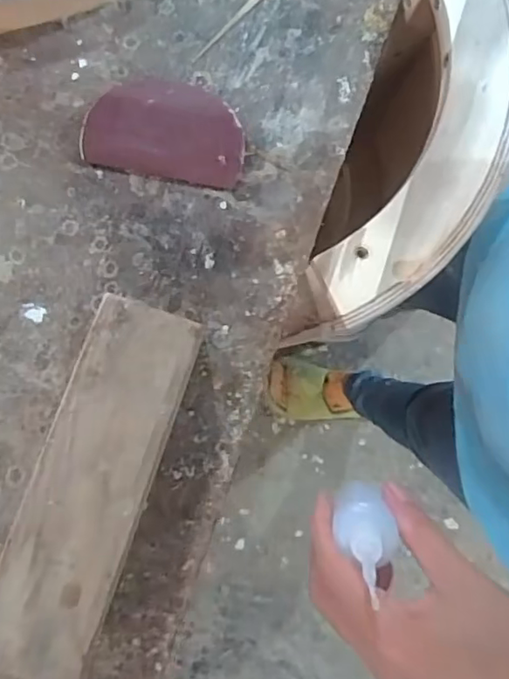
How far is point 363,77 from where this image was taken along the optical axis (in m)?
0.417

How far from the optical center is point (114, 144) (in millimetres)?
392

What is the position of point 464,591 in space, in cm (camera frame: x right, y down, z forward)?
(10.0, 11.7, 30.5)

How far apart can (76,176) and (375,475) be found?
3.295ft

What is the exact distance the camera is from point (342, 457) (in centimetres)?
123.7

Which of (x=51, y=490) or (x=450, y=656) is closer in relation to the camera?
(x=450, y=656)

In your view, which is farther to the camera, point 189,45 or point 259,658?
point 259,658

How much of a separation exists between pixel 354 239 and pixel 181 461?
0.190 meters

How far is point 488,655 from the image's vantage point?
0.289 m

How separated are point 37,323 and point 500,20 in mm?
391

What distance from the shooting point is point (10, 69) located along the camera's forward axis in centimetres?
39.7

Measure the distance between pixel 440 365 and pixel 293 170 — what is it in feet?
3.232

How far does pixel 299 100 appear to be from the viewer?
0.413 metres

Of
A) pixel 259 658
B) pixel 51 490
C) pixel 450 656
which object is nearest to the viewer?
pixel 450 656

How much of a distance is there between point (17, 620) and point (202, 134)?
1.056 ft

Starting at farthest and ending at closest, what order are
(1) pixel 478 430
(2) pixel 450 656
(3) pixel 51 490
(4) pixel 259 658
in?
(4) pixel 259 658 → (1) pixel 478 430 → (3) pixel 51 490 → (2) pixel 450 656

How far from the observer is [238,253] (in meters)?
0.407

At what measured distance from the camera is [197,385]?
0.402 metres

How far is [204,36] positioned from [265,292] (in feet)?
0.691

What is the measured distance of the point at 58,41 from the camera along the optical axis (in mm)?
399

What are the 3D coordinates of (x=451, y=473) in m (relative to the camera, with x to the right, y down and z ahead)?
(0.212, 0.138, 0.666)

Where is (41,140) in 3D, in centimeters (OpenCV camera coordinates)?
(-16.4, -15.2, 39.9)

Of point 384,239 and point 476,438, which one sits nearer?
point 384,239
